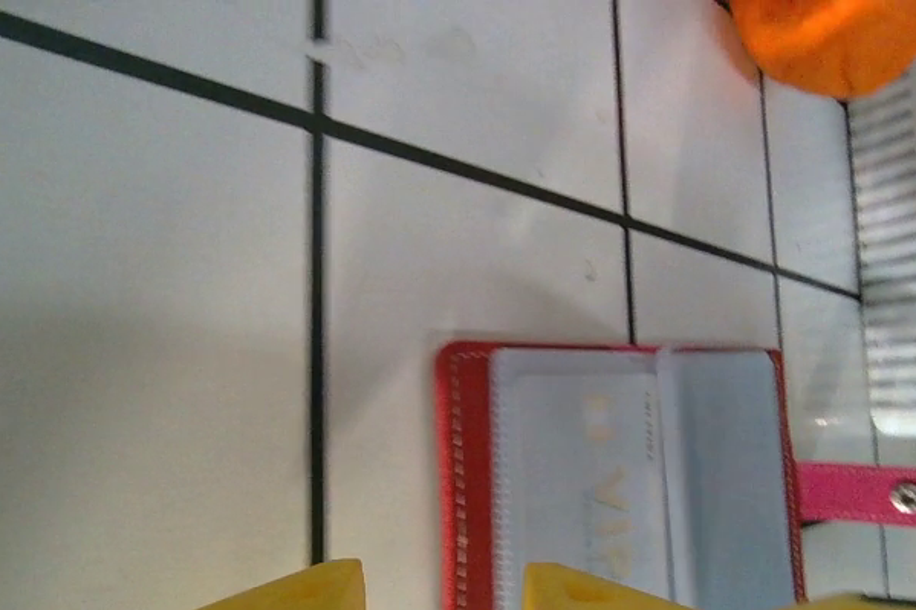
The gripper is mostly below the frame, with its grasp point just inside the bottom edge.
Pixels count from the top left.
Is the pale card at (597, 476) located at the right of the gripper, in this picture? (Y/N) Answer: Y
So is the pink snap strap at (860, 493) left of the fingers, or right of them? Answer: right
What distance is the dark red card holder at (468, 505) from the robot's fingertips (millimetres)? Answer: 34 millimetres
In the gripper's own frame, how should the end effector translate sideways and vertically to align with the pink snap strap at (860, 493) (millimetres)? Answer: right by 152 millimetres, then down by 63 millimetres
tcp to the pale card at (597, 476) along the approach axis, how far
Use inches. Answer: 2.2 inches
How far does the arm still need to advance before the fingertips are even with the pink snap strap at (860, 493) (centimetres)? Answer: 10.5 centimetres
